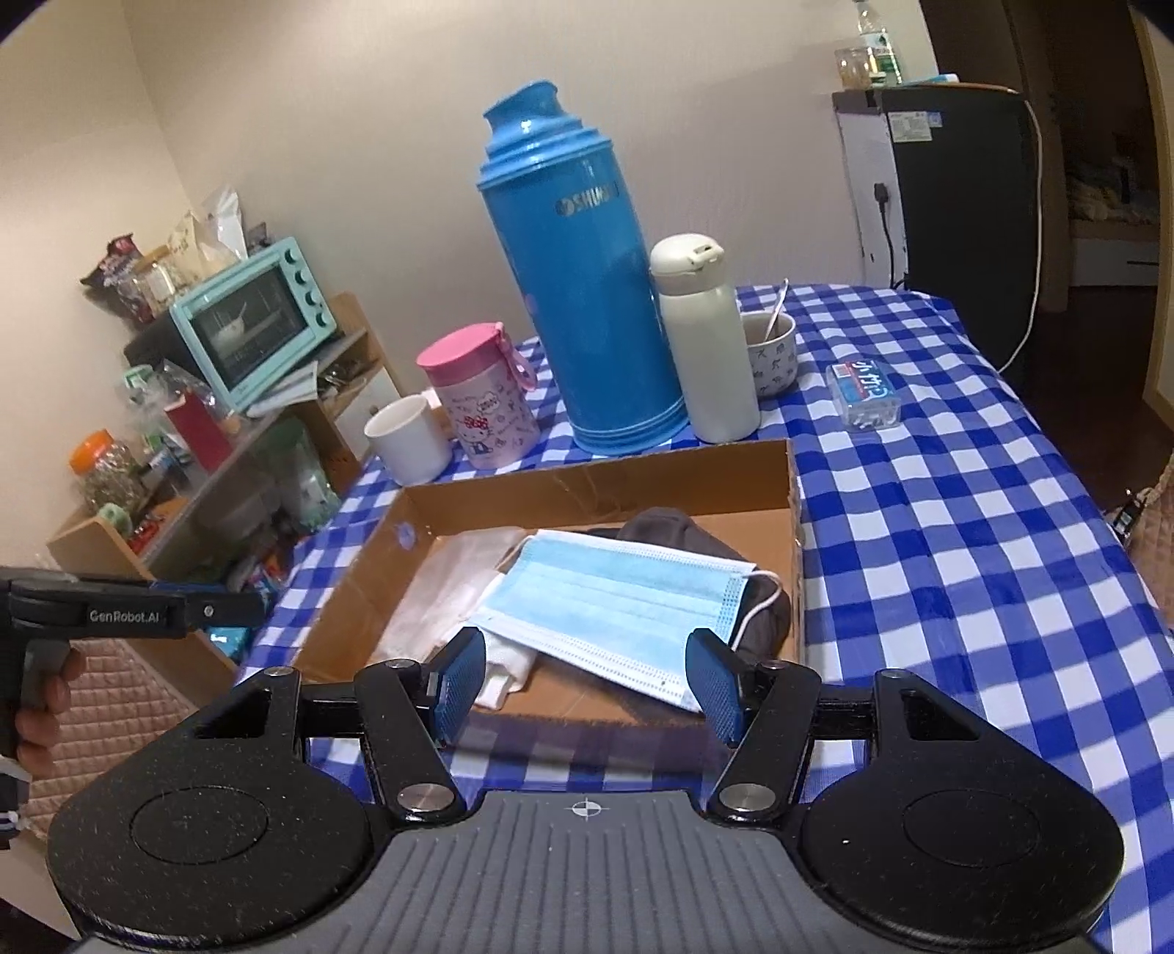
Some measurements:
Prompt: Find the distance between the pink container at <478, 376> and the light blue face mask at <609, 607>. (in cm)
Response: Looks like 29.6 cm.

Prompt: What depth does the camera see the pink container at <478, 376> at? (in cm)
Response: Roughly 52.9 cm from the viewpoint.

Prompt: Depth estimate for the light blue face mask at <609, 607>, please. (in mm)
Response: Looks like 342 mm.

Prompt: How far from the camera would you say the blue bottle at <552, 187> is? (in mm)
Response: 384 mm, roughly.

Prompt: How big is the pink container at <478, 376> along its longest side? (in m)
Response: around 0.155 m

